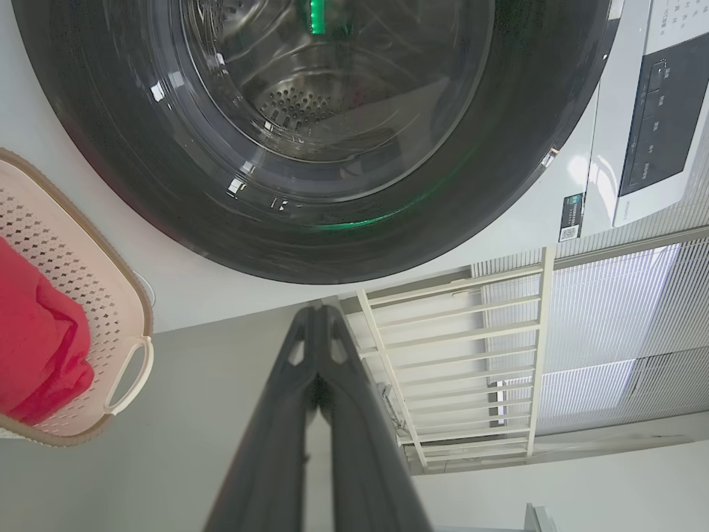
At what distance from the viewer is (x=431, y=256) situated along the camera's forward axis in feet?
1.316

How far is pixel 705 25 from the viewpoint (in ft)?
1.071

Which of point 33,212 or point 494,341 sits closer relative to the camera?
point 33,212

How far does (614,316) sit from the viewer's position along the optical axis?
1837mm

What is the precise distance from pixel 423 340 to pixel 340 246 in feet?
4.925

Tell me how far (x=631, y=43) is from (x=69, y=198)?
0.592m

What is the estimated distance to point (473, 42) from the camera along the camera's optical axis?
0.306 m

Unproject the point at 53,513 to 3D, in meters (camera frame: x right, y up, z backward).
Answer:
(-0.360, -0.299, -0.385)

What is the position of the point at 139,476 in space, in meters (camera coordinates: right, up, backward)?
(-0.331, -0.328, -0.521)

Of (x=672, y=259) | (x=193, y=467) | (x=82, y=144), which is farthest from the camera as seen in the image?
(x=672, y=259)

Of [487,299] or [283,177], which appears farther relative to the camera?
[487,299]

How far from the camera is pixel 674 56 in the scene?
34.0cm

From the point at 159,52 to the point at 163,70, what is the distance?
0.015 metres

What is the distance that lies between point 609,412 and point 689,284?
1.173m

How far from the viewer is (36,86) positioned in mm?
301

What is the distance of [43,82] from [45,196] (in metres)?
0.132

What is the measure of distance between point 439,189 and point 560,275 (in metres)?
1.496

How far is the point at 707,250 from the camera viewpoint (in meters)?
1.595

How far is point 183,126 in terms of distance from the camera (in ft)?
1.120

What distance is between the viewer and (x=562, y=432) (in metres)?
2.651

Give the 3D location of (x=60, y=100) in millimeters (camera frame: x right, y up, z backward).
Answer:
(-263, 149, -285)

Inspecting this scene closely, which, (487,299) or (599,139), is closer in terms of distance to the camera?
(599,139)

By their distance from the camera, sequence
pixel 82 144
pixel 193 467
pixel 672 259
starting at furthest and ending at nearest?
pixel 672 259, pixel 193 467, pixel 82 144
